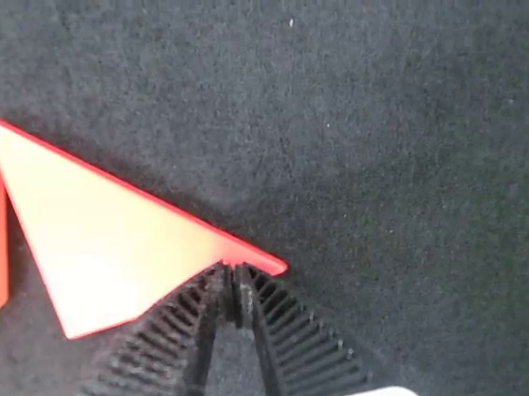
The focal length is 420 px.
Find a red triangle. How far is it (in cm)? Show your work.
Position in the image: (101, 243)
Opposite edges: (64, 332), (136, 188)
Size in the image = sqrt((136 - 64)^2 + (332 - 188)^2) = 161 px
Actual size ≈ 4.8 cm
Depth = focal length * actual size / size in the image = 420 * 4.8 / 161 = 12.5 cm
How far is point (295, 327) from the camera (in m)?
0.097
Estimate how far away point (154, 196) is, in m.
0.130
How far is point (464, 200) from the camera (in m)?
0.131
